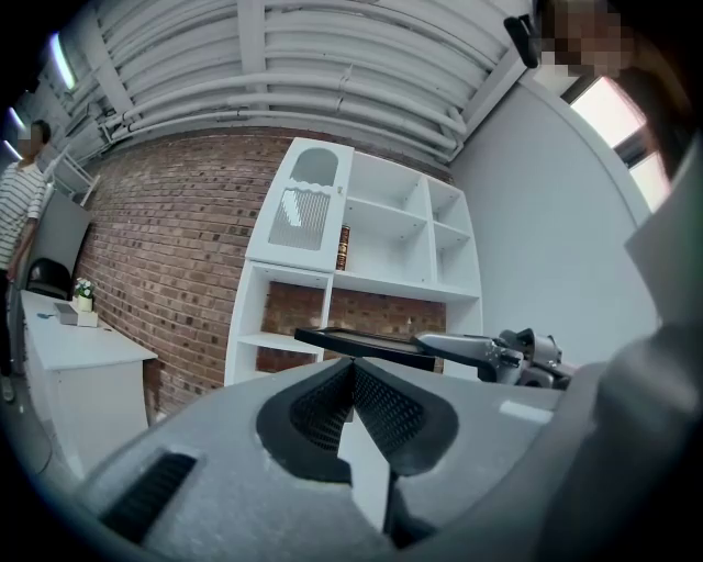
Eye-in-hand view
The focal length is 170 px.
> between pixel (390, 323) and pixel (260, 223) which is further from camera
Pixel (390, 323).
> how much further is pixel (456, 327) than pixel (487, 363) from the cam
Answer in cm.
65.8 cm.
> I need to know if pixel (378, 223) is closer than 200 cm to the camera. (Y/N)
Y.
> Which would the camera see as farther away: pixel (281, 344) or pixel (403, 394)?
Pixel (281, 344).
